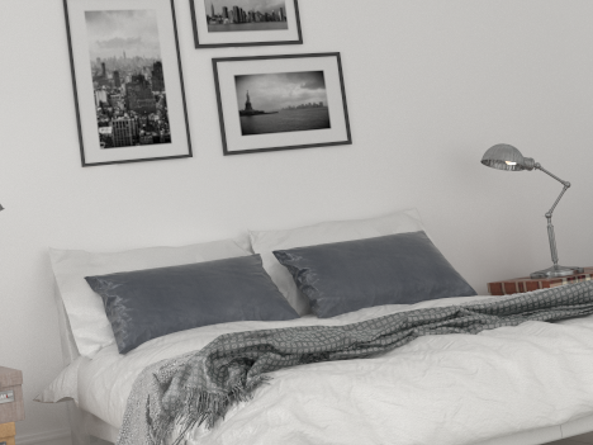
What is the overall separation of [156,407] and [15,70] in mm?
2120

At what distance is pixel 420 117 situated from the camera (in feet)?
19.8

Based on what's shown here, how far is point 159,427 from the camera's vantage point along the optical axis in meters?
3.53

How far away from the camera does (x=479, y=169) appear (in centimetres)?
617

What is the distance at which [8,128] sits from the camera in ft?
16.6

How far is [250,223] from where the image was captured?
18.2ft

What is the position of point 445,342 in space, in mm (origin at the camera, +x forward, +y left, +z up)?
(3571, -469, -377)

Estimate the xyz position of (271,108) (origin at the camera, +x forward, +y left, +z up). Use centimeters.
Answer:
(563, 12, 57)

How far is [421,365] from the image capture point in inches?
131

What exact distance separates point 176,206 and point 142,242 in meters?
0.25

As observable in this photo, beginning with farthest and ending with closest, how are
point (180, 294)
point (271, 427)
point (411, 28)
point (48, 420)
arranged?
point (411, 28)
point (48, 420)
point (180, 294)
point (271, 427)

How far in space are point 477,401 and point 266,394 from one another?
603 mm

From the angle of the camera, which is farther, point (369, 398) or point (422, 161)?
point (422, 161)

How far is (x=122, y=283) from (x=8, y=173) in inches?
31.6

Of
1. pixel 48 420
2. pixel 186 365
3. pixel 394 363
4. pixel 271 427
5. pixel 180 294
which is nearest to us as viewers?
pixel 271 427

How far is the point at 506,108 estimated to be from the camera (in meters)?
6.28

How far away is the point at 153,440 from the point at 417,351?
858mm

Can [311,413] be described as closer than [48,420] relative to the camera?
Yes

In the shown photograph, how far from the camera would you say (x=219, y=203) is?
18.0ft

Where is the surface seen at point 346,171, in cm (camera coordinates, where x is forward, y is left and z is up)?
(580, -26, 26)

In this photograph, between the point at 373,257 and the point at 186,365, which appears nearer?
the point at 186,365

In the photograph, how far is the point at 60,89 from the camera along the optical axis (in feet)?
17.0

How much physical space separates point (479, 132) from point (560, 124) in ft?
1.88
